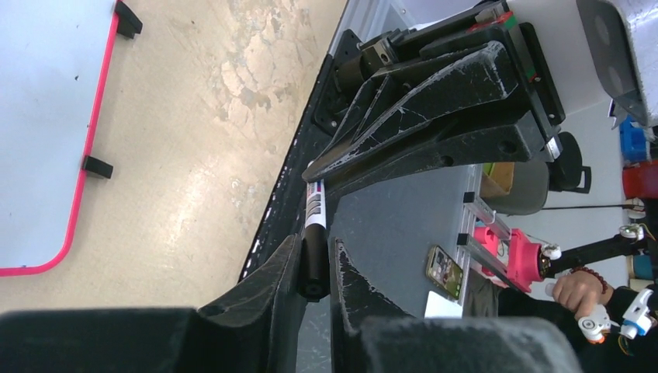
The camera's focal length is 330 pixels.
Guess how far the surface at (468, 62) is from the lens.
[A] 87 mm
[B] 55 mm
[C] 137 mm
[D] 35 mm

[C]

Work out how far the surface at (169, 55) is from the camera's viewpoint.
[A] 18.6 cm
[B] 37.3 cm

[B]

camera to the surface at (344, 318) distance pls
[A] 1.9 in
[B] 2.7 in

[B]

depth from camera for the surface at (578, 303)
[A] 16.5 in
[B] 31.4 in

[B]

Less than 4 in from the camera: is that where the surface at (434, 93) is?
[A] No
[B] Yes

[A]

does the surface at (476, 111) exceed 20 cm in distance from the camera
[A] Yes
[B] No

[B]

